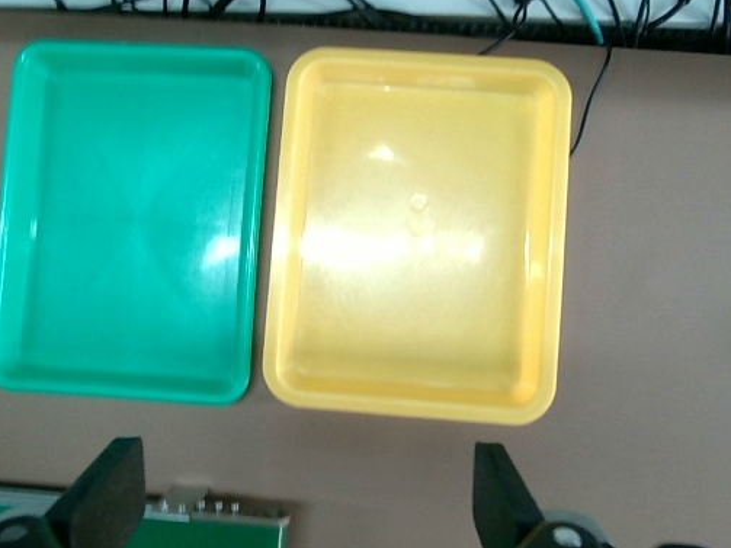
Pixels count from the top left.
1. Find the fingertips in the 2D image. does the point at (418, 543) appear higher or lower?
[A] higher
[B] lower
[B]
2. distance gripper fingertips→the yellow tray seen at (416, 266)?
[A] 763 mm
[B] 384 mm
[B]
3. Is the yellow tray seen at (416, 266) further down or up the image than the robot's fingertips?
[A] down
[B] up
[B]
